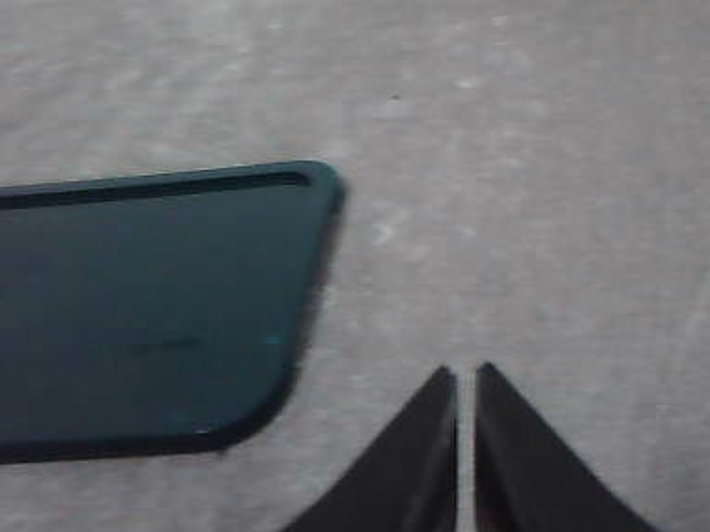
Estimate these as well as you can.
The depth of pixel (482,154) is 15.4 inches.
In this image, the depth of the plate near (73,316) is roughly 13.6 inches.
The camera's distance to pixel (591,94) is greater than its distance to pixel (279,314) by 3.8 inches.
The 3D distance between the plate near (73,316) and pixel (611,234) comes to 8.4 inches.
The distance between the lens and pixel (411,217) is 14.3 inches.
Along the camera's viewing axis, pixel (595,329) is 11.3 inches out.
